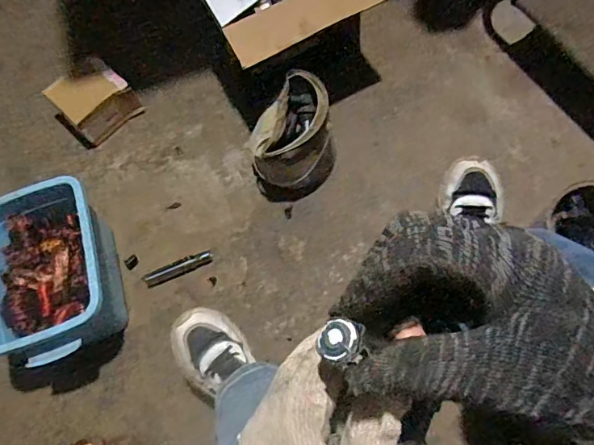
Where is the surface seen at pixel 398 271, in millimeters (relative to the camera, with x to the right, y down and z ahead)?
(41, 20, 189)

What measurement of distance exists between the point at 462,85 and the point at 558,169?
23.7cm

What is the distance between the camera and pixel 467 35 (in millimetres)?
929

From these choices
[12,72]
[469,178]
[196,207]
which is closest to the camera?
[469,178]

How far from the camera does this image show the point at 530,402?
0.185m

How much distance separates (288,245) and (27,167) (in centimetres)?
56.9

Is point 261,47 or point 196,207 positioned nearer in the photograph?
point 261,47

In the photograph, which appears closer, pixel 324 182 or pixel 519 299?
pixel 519 299

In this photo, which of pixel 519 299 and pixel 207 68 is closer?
pixel 519 299

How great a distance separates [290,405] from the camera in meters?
0.209

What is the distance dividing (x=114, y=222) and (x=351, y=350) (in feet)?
2.650

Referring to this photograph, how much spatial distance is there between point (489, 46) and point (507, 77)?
73mm

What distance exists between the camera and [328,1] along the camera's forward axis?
78.5 centimetres

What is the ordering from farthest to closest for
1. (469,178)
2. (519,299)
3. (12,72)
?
1. (12,72)
2. (469,178)
3. (519,299)

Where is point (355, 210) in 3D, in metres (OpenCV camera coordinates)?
(0.105, -0.021, 0.848)

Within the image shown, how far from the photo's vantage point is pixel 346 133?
2.924 ft

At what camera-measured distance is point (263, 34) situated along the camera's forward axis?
0.779 m

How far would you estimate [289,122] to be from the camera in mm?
849

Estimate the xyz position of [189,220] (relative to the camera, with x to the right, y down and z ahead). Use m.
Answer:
(-0.205, -0.004, 0.900)

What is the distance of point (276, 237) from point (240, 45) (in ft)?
1.085

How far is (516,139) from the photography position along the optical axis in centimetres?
86.4

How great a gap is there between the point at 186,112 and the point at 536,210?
68.9 cm

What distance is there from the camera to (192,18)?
935 millimetres
